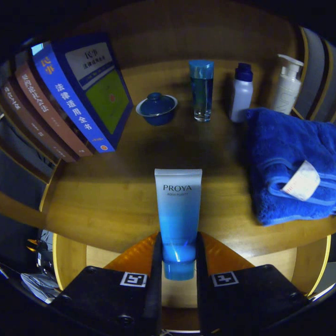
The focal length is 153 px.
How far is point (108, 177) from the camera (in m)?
0.234
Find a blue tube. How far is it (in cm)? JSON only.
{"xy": [178, 219], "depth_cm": 11.7}
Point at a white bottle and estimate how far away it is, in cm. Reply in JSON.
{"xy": [241, 94], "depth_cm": 19.9}
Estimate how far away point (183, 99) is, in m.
0.319
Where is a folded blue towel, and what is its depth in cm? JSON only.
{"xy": [296, 164], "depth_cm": 13.4}
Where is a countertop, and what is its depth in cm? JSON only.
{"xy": [102, 200], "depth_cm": 21.2}
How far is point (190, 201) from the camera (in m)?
0.113
